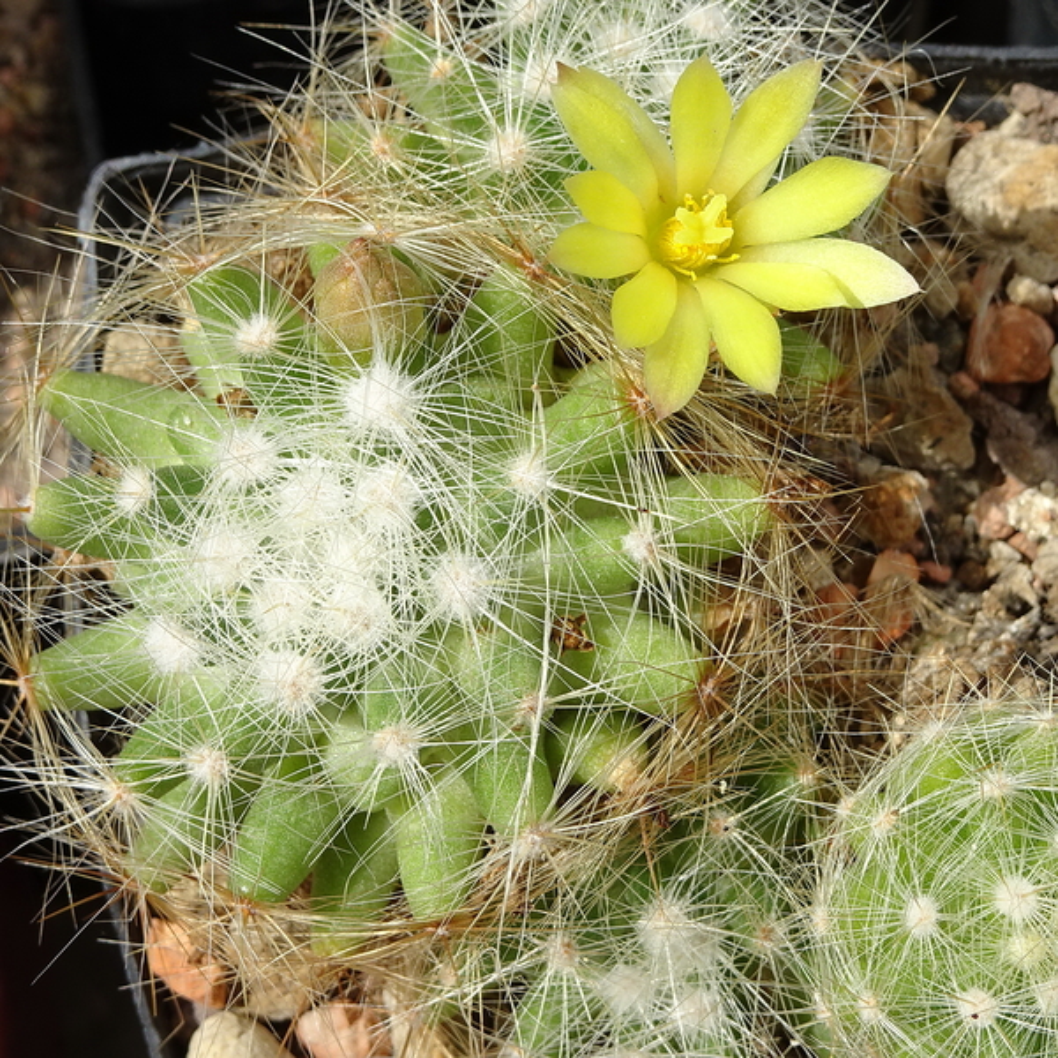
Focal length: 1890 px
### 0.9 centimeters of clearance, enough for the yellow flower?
No.

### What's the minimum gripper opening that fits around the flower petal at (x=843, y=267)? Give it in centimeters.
0.4 centimeters.

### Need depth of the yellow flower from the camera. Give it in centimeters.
12.8 centimeters.

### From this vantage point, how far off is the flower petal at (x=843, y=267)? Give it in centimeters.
12.7 centimeters.

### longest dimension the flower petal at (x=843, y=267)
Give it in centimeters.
1.2 centimeters.

